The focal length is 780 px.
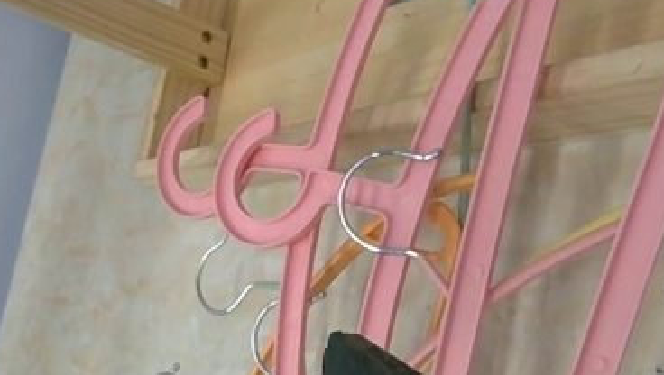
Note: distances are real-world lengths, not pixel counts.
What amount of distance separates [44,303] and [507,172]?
573mm

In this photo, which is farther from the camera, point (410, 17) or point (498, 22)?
point (410, 17)

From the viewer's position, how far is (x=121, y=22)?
1.938ft

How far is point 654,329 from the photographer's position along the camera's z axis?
0.372m

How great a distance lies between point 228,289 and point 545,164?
0.813 feet

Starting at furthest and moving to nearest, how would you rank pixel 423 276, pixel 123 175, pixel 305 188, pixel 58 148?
pixel 58 148 > pixel 123 175 > pixel 423 276 > pixel 305 188

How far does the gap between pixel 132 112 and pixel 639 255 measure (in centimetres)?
55.1

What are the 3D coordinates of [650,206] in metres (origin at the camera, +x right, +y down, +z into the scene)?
(0.119, 0.008, 0.331)

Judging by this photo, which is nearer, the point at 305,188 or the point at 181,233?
the point at 305,188

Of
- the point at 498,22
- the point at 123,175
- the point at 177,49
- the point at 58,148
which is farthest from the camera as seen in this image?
the point at 58,148

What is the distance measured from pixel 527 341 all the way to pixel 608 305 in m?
0.086

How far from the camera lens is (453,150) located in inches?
16.19

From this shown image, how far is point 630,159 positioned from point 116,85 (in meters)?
0.556

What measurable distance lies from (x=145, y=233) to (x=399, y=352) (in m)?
0.308

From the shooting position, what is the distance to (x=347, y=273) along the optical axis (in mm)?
505

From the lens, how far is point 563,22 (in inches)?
17.77

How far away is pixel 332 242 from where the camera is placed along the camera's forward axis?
19.79 inches

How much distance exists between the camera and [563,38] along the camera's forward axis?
0.448 metres

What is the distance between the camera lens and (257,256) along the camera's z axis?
0.567 metres

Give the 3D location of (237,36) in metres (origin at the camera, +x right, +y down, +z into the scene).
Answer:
(-0.082, -0.127, 0.665)

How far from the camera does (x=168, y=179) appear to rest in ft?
1.584

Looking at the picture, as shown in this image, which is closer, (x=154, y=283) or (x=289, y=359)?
(x=289, y=359)

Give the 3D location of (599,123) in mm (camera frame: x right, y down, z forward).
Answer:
(123, -29, 407)
